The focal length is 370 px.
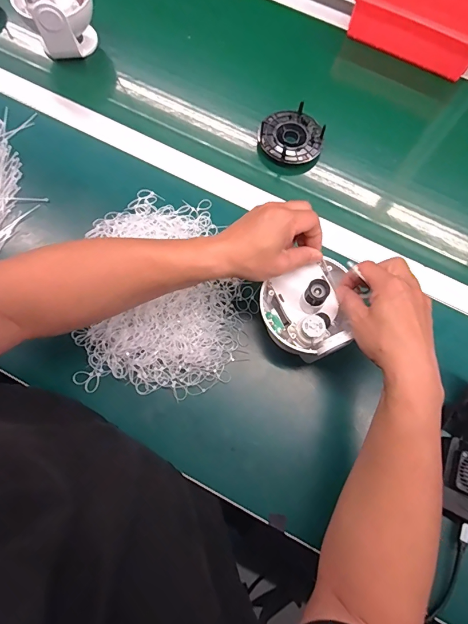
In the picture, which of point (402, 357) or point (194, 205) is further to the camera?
point (194, 205)

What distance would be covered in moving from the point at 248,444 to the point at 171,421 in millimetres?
94

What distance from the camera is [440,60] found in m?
0.586

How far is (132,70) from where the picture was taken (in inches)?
25.28

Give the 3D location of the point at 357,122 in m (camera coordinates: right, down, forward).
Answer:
(0.254, -0.389, 0.719)

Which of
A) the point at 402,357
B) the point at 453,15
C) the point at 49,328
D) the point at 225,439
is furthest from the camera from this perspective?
the point at 453,15

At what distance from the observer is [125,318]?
457mm

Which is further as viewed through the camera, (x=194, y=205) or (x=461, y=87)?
(x=461, y=87)

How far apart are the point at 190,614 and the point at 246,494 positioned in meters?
0.180

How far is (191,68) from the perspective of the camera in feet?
2.138

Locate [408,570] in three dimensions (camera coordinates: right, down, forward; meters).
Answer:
(0.139, 0.204, 0.296)

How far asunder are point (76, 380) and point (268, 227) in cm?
29.2

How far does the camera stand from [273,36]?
66.4 cm

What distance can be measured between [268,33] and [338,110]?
19.7 cm

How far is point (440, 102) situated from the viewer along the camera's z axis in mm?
661

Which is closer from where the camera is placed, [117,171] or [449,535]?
[449,535]

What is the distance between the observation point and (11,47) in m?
0.638

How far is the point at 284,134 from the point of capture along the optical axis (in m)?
0.559

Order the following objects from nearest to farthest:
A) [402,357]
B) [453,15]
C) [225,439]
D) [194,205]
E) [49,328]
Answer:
[402,357] < [49,328] < [225,439] < [194,205] < [453,15]

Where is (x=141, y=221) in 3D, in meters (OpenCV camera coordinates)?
(-0.126, -0.124, 0.498)

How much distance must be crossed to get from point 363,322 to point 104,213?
0.376 m

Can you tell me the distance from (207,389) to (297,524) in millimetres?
177

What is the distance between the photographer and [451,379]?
1.448ft
